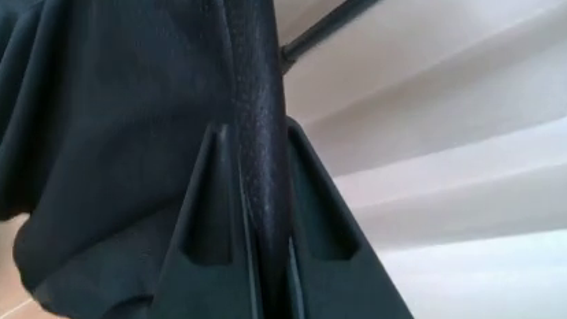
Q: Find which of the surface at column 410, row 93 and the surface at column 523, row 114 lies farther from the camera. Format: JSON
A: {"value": "surface at column 410, row 93"}
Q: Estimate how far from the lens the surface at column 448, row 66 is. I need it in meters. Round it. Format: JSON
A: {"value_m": 0.69}
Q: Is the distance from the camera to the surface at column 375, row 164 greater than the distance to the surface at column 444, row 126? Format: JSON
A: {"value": true}
